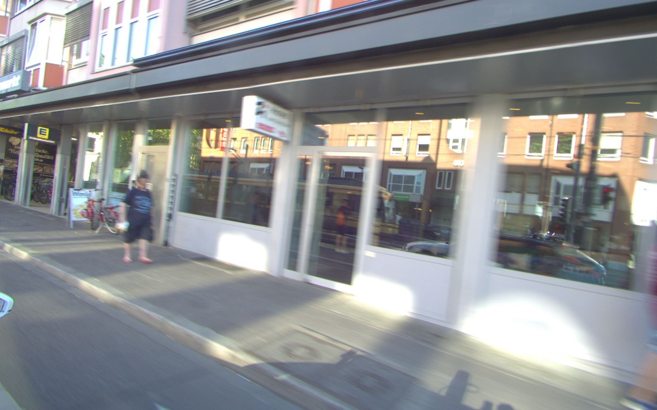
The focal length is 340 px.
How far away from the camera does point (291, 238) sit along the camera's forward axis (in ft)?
20.4

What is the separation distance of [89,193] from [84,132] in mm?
2198

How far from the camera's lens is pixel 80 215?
9.44m

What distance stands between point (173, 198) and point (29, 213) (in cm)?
865

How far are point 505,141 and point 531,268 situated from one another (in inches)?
176

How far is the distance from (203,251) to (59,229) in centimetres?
540

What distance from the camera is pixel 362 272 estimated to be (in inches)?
206

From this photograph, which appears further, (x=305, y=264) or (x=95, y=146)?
(x=95, y=146)

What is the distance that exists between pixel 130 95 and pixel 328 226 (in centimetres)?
923

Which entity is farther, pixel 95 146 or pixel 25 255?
pixel 95 146

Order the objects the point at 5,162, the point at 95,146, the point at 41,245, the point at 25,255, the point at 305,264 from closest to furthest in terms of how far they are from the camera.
the point at 305,264 < the point at 25,255 < the point at 41,245 < the point at 95,146 < the point at 5,162

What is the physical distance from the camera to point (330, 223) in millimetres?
14870

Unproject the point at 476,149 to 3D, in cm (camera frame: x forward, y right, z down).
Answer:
(440, 191, -81)

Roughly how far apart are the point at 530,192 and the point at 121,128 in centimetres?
1264

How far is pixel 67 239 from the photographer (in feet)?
26.7

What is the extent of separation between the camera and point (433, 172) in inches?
472

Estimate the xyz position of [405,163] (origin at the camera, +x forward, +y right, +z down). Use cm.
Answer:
(1061, 238, -154)

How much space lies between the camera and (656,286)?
120 inches

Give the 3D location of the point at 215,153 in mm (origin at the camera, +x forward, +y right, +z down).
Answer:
(8405, -2841, -1446)

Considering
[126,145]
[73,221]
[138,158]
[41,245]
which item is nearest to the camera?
[41,245]

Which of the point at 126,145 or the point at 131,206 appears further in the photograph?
the point at 126,145

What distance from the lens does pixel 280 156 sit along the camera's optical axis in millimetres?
6169

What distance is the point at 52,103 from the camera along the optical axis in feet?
29.7
